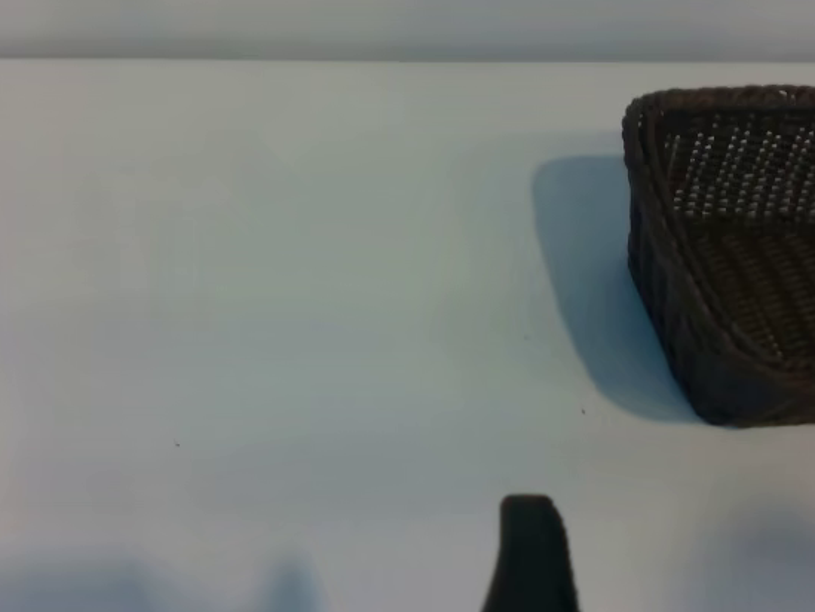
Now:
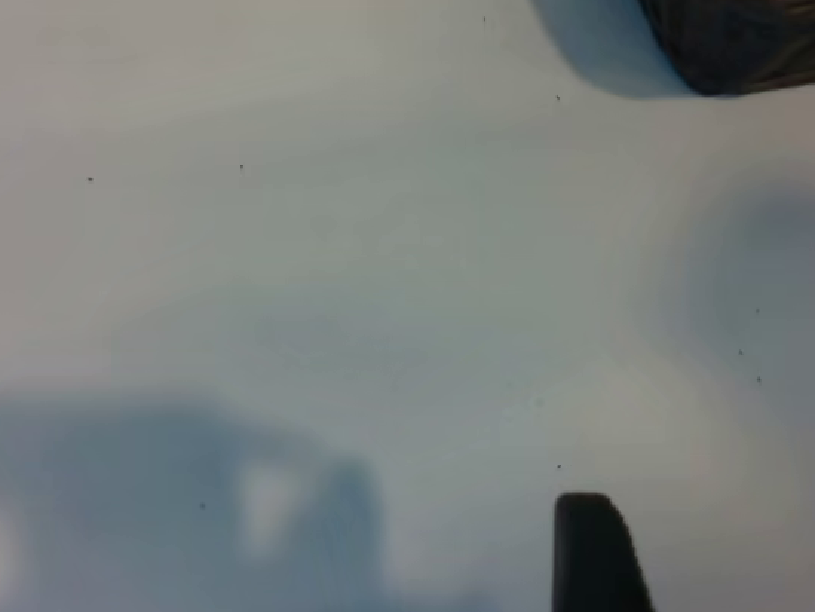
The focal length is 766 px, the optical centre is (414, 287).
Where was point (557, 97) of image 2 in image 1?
[584, 412]
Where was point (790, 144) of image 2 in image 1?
[786, 478]
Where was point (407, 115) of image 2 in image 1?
[456, 416]
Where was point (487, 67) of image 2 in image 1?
[527, 380]
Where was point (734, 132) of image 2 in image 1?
[737, 462]
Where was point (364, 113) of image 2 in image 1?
[421, 411]
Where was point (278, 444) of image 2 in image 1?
out of view
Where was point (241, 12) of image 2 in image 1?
[330, 314]
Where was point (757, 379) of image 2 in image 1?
out of view
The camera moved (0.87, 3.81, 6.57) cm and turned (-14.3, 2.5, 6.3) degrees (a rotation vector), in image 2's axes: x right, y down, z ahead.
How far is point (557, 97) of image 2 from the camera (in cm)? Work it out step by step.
Match in image 1: (584, 412)
Lens distortion: small
Corrected for the turn = (584, 412) rotated by (14.3, -2.5, -6.3) degrees = (550, 202)
Disparity in y = 202 - 97 = 105 px
Pixels from centre = 202 - 287 = -85 px
Depth = (focal length * move down - pixels from centre * move ahead) / disparity = (766 * 3.81 - (-85) * 6.57) / 105 = (2918.46 - (-558.45)) / 105 = 3476.91 / 105 = 33.1 cm
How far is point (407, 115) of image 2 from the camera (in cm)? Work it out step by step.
Match in image 1: (456, 416)
Lens distortion: small
Corrected for the turn = (456, 416) rotated by (14.3, -2.5, -6.3) degrees = (425, 220)
Disparity in y = 220 - 115 = 105 px
Pixels from centre = 220 - 287 = -67 px
Depth = (focal length * move down - pixels from centre * move ahead) / disparity = (766 * 3.81 - (-67) * 6.57) / 105 = (2918.46 - (-440.19)) / 105 = 3358.65 / 105 = 32.0 cm
